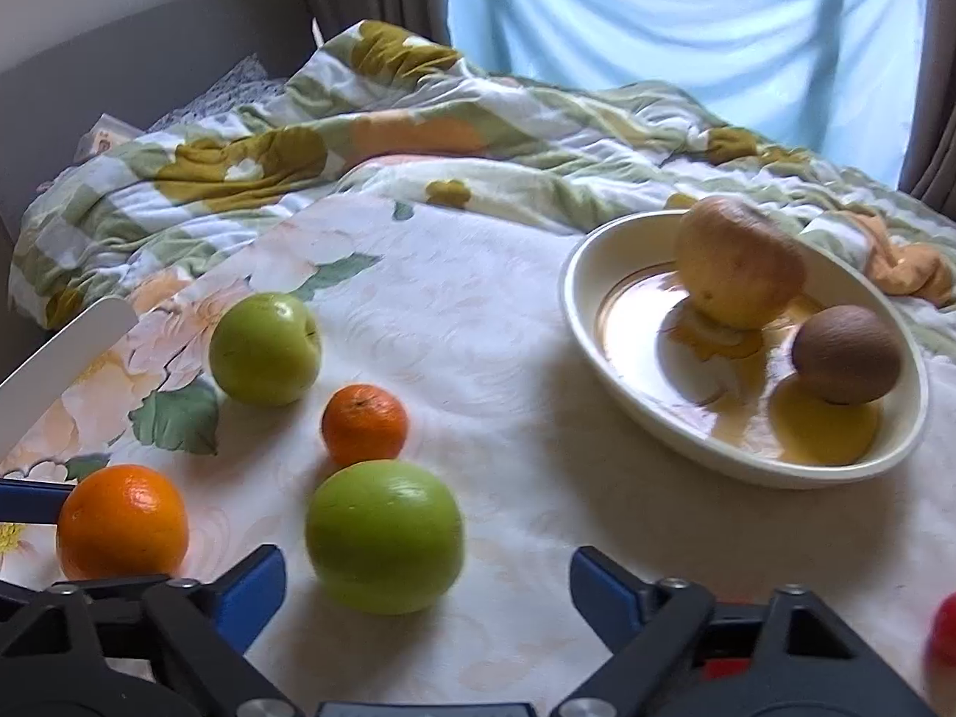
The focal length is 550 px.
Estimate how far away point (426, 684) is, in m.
0.164
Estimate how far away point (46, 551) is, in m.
0.210
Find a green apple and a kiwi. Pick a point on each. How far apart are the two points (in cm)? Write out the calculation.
Green apple: at (267, 348), depth: about 22.7 cm
Kiwi: at (848, 358), depth: about 18.4 cm
Gap in the image plane: about 25.1 cm
Depth gap = 22.7 - 18.4 = 4.3 cm
Total distance = sqrt(gap in the image plane^2 + depth gap^2) = sqrt(25.1^2 + 4.3^2) = 25.5 cm
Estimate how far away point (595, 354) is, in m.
0.206
